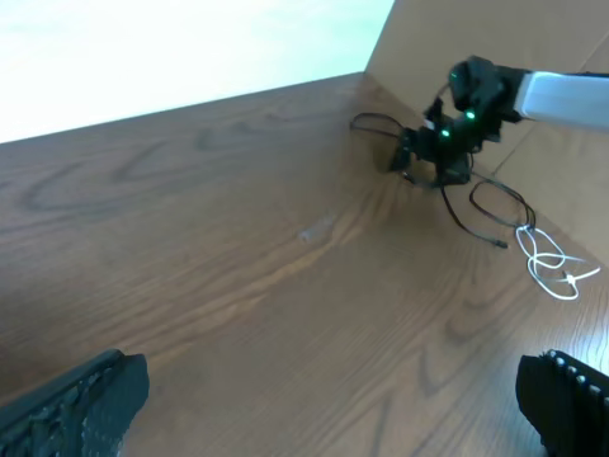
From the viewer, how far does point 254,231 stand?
56.7 centimetres

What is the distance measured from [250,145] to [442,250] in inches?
14.22

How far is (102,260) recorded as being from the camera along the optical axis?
0.47 metres

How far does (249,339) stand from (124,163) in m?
0.30

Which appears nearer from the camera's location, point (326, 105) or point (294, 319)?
point (294, 319)

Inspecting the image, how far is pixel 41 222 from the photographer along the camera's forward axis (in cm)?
47.5

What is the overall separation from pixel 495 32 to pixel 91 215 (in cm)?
79.2

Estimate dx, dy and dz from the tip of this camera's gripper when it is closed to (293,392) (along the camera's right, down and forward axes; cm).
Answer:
(-1.7, 13.9, 34.1)

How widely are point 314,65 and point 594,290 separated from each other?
71.7 centimetres

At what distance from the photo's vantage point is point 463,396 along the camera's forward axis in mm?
498

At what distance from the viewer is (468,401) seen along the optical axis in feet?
1.62

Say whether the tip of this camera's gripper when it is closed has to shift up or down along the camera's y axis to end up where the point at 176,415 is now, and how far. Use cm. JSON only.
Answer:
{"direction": "down", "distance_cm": 13.9}

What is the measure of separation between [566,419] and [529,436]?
1.692 ft

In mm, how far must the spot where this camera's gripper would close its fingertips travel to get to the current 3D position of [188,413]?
348

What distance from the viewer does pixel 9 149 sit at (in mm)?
525

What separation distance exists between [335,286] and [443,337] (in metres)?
0.16

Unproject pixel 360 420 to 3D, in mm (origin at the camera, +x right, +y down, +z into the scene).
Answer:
(61, 207, 438)

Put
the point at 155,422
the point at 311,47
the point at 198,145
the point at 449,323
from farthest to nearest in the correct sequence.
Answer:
the point at 311,47, the point at 198,145, the point at 449,323, the point at 155,422

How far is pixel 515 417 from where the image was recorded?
502 mm

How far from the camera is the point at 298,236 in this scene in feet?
1.92

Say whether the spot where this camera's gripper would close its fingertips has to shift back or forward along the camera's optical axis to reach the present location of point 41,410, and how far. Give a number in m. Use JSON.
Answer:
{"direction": "back", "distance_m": 0.023}

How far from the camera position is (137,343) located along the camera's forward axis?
1.379ft

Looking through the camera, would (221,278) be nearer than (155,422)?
No

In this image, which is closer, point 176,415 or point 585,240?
point 176,415

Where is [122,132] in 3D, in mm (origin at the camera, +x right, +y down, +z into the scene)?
(-259, -137, 608)

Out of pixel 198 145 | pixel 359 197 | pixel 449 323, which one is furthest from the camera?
pixel 359 197

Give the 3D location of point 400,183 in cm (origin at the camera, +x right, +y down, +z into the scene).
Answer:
(17.9, -8.4, 75.7)
